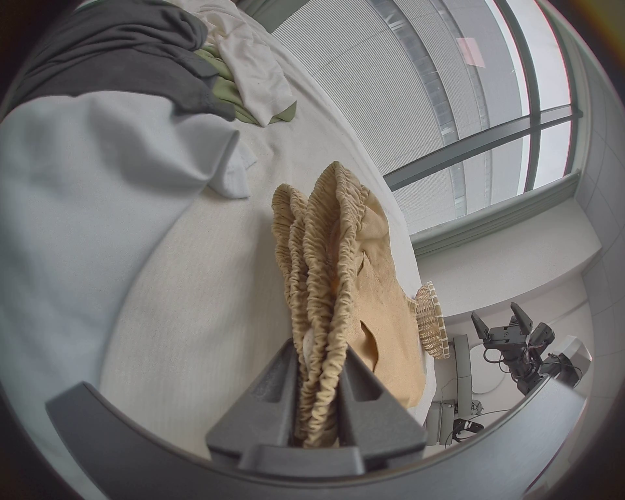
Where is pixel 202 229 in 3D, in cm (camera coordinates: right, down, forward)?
(-6.3, -1.2, 8.7)

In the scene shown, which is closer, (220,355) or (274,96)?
(220,355)

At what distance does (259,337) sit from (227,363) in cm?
2.5

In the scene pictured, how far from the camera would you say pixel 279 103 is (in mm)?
176

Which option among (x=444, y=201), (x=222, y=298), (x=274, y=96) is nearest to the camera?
(x=222, y=298)

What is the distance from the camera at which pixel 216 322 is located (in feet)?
0.255

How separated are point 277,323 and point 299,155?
0.198 metres

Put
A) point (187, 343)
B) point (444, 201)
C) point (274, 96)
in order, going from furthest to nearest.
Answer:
1. point (444, 201)
2. point (274, 96)
3. point (187, 343)

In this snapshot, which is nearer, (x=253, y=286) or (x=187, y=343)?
(x=187, y=343)

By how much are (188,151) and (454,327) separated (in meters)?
2.611

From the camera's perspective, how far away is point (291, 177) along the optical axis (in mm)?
173

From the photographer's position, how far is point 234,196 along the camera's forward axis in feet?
0.352

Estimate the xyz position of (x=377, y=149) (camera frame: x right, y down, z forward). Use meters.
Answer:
(0.478, -0.732, 1.072)

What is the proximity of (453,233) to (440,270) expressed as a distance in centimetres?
45.2

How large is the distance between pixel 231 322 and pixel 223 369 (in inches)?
1.03

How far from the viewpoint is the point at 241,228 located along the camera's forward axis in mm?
109

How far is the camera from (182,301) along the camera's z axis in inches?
2.67

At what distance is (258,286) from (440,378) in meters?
2.784

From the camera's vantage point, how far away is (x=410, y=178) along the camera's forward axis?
3.807 ft

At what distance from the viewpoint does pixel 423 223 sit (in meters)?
1.553

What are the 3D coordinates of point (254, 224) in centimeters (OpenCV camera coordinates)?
(-4.2, -1.9, 11.9)

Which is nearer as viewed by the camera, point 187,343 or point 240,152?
point 187,343

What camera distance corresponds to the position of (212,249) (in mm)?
88
